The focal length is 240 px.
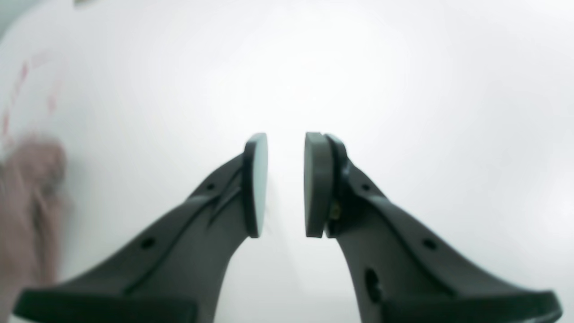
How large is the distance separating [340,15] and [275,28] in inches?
2.80

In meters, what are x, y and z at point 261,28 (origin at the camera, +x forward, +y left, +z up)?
(0.276, 0.035, 0.154)

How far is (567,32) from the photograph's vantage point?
0.21 meters

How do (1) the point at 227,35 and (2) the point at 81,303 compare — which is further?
(1) the point at 227,35

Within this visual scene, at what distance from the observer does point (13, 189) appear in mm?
223

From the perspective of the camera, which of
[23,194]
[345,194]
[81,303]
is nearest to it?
[81,303]

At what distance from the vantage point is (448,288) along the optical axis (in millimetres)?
48

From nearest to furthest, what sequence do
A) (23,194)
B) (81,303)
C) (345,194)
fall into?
1. (81,303)
2. (345,194)
3. (23,194)

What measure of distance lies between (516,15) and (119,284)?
35.1 cm

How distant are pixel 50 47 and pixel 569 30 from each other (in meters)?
0.61

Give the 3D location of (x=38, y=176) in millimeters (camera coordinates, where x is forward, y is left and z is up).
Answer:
(231, 245, -12)

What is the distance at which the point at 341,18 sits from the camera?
25.9cm

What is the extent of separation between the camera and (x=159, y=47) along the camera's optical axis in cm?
29.3

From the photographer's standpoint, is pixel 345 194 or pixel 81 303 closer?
pixel 81 303

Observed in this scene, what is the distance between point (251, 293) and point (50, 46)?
0.44m

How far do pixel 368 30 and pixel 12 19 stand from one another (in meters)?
0.58

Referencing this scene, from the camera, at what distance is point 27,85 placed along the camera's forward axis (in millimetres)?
312

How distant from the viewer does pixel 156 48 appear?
294 mm

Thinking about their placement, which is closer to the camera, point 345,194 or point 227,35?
point 345,194

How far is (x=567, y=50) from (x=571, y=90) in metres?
0.04

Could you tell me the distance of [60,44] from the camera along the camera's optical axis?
0.34 m

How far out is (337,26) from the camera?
0.839 ft

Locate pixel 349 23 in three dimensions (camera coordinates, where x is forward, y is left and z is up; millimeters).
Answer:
(254, -60, 147)
